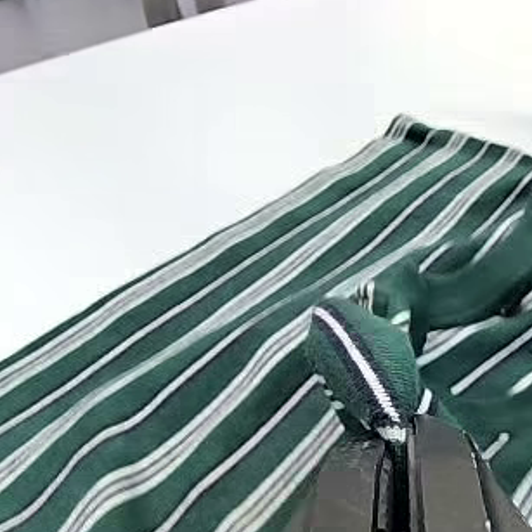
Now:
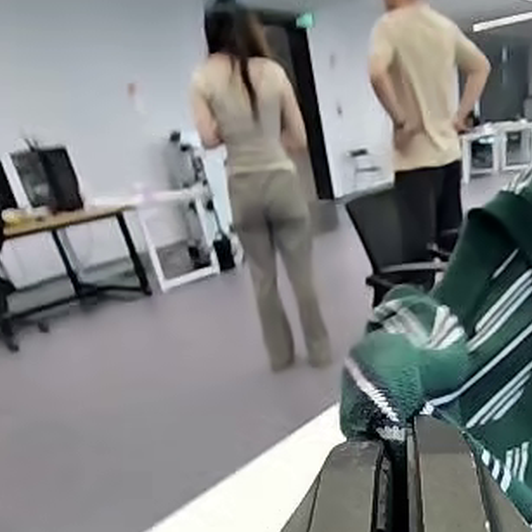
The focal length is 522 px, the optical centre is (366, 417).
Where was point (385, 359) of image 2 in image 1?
moved
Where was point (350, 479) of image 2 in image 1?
on the gripper
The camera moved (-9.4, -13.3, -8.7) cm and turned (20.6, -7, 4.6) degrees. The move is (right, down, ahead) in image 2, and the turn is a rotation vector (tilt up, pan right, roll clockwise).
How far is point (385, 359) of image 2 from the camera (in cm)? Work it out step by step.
In image 1: it moved, so can't triangulate
Estimated depth: about 10.0 cm
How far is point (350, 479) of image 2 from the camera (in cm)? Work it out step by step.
In image 1: it moves with the camera, so can't triangulate
Estimated depth: about 7.8 cm
